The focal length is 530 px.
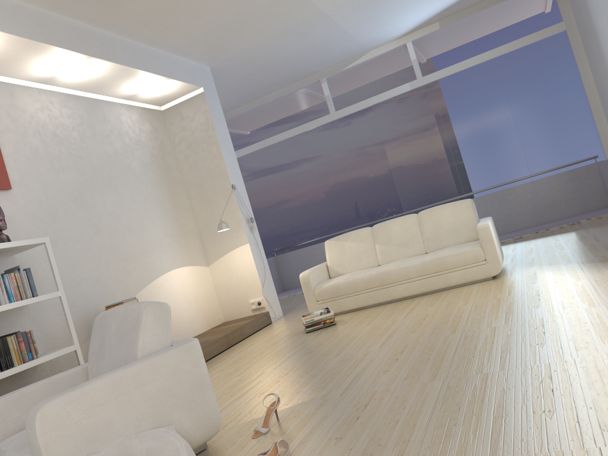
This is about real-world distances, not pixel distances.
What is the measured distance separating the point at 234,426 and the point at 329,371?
32.9 inches

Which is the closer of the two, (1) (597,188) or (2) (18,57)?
(2) (18,57)

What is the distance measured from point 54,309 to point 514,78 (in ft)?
22.7

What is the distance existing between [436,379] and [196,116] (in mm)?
5244

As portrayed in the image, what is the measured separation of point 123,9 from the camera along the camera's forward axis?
5151mm

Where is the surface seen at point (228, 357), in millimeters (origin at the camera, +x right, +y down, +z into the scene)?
(-765, 1310, 5319)

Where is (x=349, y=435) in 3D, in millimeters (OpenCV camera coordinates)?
(208, 950, 2411)

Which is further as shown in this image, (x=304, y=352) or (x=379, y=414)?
(x=304, y=352)

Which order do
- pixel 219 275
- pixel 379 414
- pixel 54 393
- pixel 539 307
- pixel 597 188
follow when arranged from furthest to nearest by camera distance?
pixel 597 188 > pixel 219 275 > pixel 539 307 > pixel 54 393 > pixel 379 414

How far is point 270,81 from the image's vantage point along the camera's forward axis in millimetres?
8670

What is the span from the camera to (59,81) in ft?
18.0

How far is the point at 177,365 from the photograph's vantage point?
266 centimetres

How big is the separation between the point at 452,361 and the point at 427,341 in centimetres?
61

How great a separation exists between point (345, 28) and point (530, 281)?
4.47 meters

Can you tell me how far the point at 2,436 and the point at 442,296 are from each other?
383cm

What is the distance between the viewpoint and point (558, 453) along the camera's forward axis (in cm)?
174

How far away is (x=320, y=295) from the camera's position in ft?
19.6

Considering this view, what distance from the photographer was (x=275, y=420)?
9.64 feet

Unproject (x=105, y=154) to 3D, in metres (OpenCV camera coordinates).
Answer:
(-2.25, -0.83, 5.99)

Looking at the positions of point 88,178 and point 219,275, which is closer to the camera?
point 88,178

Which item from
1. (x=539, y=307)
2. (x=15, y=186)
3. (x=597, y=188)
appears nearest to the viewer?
(x=539, y=307)

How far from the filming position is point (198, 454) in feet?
9.05

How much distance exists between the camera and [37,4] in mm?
4640
